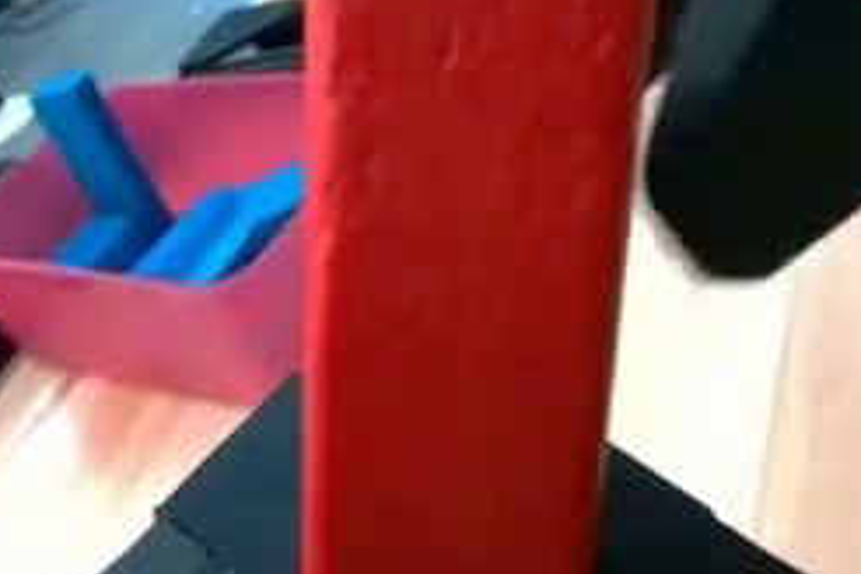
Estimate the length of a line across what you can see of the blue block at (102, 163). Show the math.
Physical size ≈ 7.3 cm
Edge pixels: (53, 78), (136, 220)
Apparent size = √((136 − 53)² + (220 − 78)²) = 164 px
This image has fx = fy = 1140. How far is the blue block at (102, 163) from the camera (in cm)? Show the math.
Distance = focal length × physical size / apparent size = 1140 × 7.3 / 164 = 50.7 cm
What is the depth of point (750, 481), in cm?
30.0
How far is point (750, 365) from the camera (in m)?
0.332
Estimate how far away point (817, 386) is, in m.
0.316
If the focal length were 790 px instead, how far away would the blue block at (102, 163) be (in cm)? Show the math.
Distance = focal length × physical size / apparent size = 790 × 7.3 / 164 = 35.2 cm
